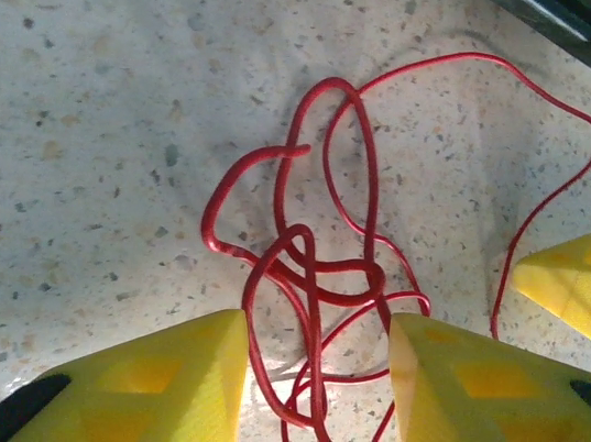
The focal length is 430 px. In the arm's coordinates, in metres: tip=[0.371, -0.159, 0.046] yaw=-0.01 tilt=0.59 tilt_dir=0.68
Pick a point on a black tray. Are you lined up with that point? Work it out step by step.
Black tray: at (533, 9)
Spot straight below the gripper: (266, 287)
Offset right in the picture ≈ 0.065 m
Offset up in the picture ≈ 0.077 m
Picture right, in the arm's axes = (cos(yaw), sin(yaw)) = (cos(-0.01), sin(-0.01)) = (1.000, -0.010)
Picture up, in the arm's axes = (-sin(yaw), cos(yaw)) = (0.010, 1.000)
Move = offset right × picture right + offset up × picture up = 0.065 × (1.000, -0.010) + 0.077 × (0.010, 1.000) = (0.066, 0.076) m
Target = tip + move = (0.371, -0.159) + (0.066, 0.076) = (0.437, -0.083) m
Length of the move = √(0.066² + 0.076²) = 0.101 m
Lined up (within 0.02 m)? 0.101 ≥ 0.02, so no
